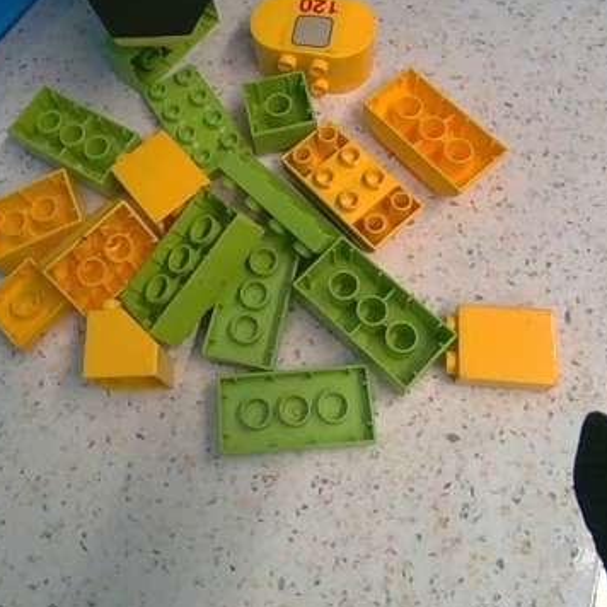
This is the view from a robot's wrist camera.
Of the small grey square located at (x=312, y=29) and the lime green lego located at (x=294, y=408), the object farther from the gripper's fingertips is the small grey square.
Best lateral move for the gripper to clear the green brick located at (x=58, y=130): right.
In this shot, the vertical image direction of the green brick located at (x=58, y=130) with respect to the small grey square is down.
